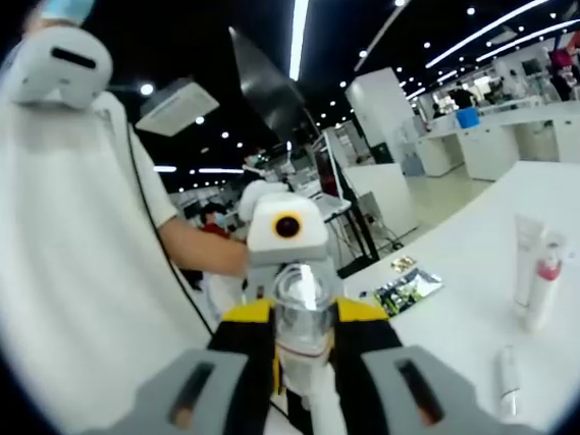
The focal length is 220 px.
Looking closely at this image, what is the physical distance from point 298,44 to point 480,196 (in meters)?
2.463

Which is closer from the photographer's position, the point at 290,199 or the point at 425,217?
the point at 290,199

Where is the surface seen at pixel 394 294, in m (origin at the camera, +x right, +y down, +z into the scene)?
(0.245, 0.188, 0.439)

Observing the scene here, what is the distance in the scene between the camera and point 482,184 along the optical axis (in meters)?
1.872

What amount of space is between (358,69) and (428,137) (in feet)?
7.263

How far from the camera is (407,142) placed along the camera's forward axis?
3602mm

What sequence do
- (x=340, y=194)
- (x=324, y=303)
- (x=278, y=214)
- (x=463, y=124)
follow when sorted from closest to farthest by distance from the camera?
1. (x=324, y=303)
2. (x=278, y=214)
3. (x=340, y=194)
4. (x=463, y=124)

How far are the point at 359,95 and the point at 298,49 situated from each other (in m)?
2.603

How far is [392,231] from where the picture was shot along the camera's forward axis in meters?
2.046

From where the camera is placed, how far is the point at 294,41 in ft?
5.952

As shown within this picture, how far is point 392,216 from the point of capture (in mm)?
2015

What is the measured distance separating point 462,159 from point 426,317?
12.954 ft

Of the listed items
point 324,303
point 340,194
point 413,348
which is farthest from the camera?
point 340,194

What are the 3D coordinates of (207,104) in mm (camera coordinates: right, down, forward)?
(-1158, -1521, 2466)

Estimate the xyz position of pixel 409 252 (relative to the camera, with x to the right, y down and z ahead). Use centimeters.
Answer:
(35.8, 11.0, 56.8)

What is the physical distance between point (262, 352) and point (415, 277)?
20.03 inches

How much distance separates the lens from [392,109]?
12.581 feet

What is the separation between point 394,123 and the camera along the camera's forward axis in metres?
3.876

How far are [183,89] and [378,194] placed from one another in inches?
95.56

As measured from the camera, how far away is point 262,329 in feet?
0.272

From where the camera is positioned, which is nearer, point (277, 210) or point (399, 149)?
point (277, 210)

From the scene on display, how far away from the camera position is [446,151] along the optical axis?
283.7cm

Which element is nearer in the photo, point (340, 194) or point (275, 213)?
point (275, 213)
